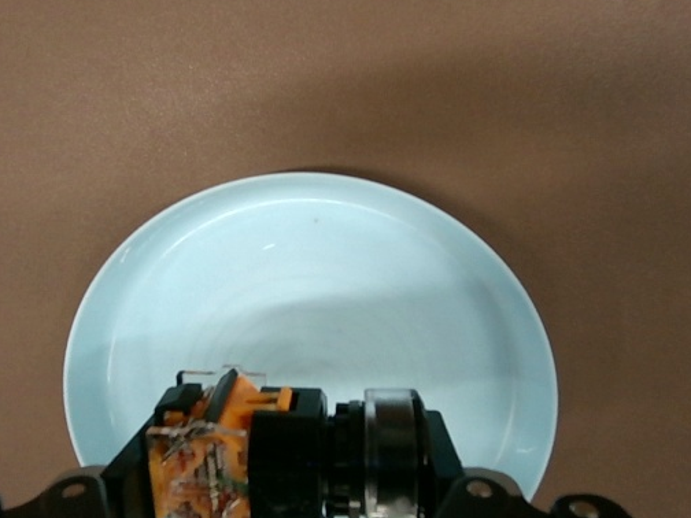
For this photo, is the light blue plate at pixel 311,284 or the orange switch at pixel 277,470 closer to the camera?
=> The orange switch, I think.
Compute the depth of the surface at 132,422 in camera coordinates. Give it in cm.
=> It's 21.8 cm away.
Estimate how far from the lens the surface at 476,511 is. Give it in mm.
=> I'd say 105 mm.
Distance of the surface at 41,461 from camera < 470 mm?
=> yes
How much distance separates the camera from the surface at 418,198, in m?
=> I'd estimate 0.197 m.
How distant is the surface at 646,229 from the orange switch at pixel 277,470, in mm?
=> I'd say 160 mm.
